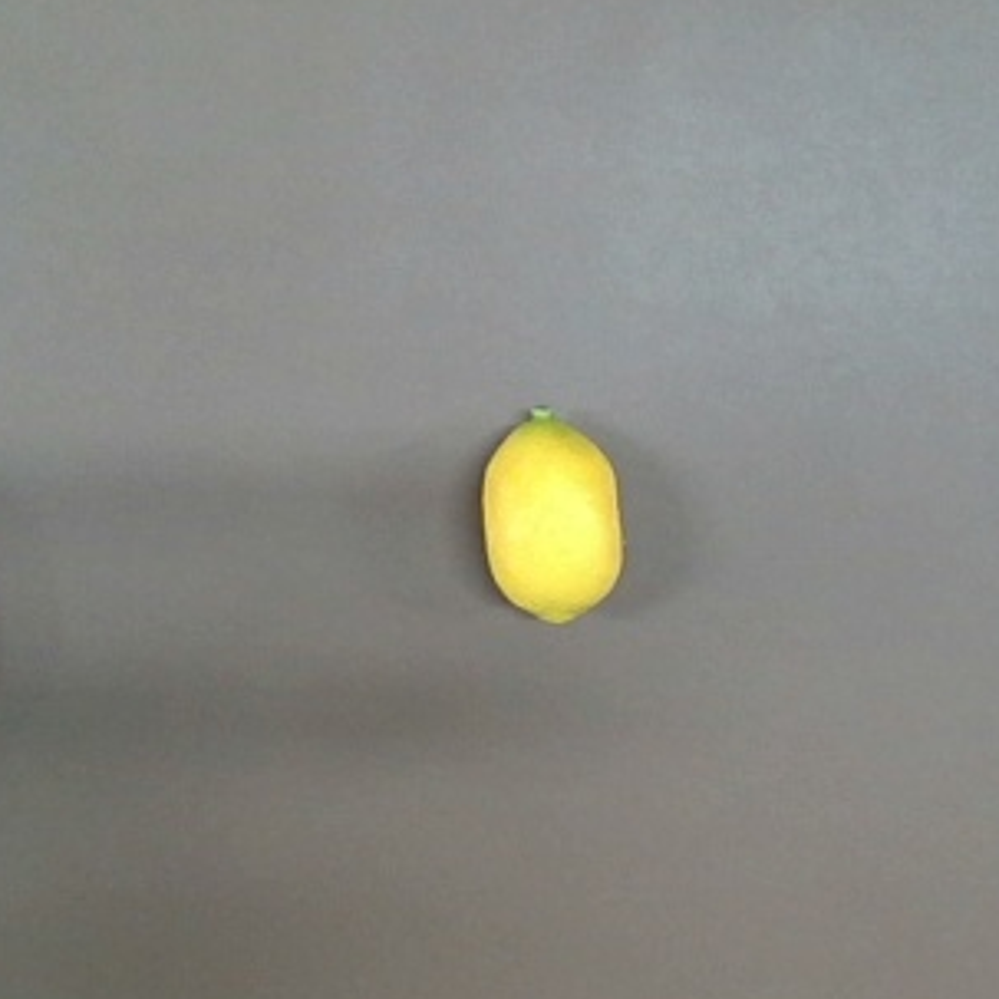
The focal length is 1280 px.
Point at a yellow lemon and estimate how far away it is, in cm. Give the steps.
Pixel: (555, 525)
Opposite edges: (543, 410), (560, 620)
Apparent size = sqrt((560 - 543)^2 + (620 - 410)^2) = 211 px
Physical size: about 9.2 cm
Depth = focal length * physical size / apparent size = 1280 * 9.2 / 211 = 55.8 cm
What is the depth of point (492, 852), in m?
0.631
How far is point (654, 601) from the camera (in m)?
0.604
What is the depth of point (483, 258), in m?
0.571
